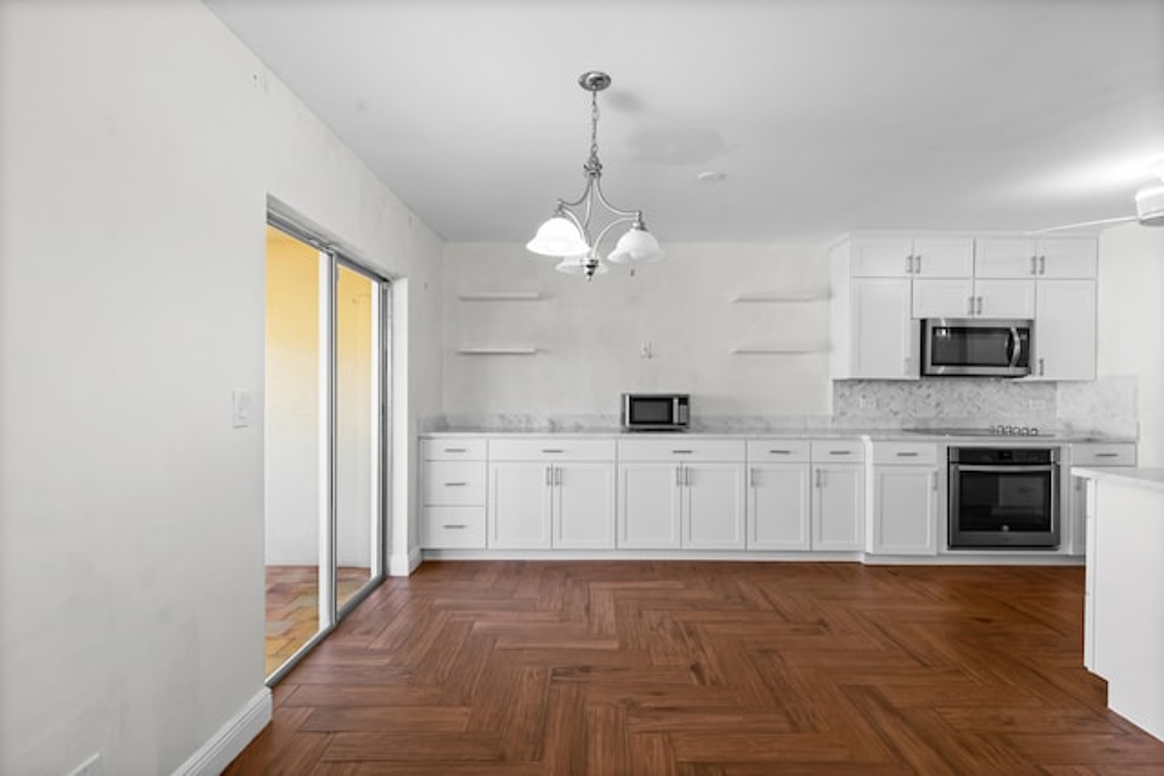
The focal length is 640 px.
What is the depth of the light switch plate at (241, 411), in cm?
214.3
